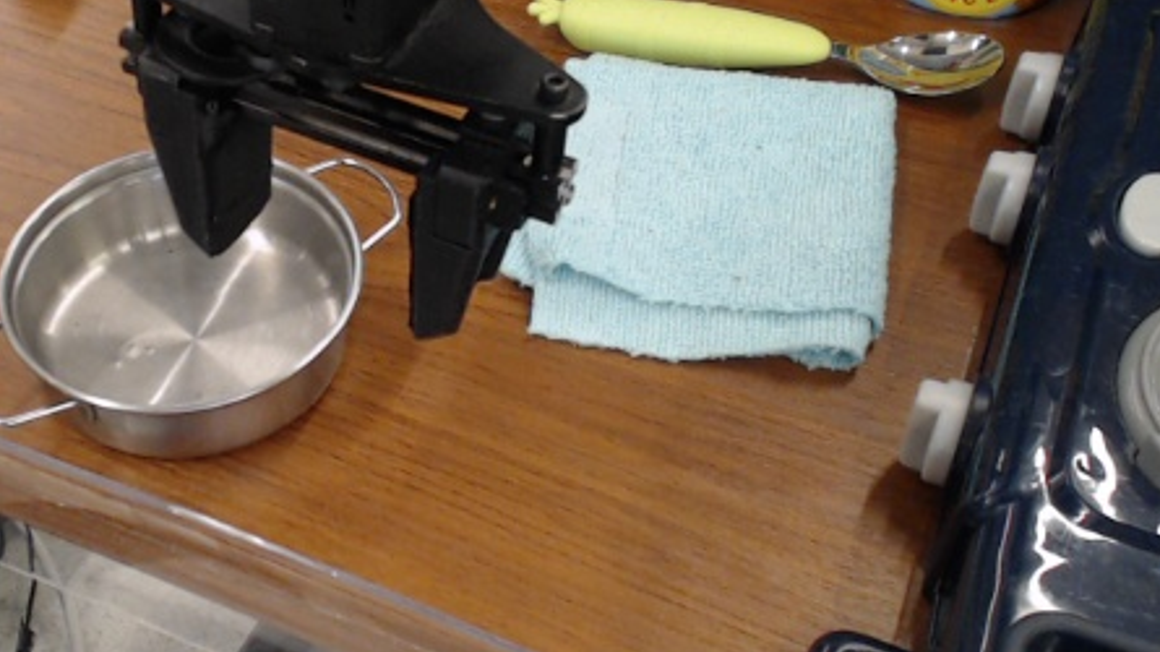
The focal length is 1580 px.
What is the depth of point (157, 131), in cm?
33.1
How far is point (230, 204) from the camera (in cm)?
35.5
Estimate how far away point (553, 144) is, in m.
0.299
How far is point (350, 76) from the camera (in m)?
0.299
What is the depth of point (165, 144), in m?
0.333
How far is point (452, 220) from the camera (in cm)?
30.7
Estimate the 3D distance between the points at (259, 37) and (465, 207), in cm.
5.1
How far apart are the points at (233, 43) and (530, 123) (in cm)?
7.3
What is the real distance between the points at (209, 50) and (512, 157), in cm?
6.9
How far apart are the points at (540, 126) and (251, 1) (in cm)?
6.0
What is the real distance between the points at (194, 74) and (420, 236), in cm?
5.7
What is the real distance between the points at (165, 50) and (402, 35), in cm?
5.3
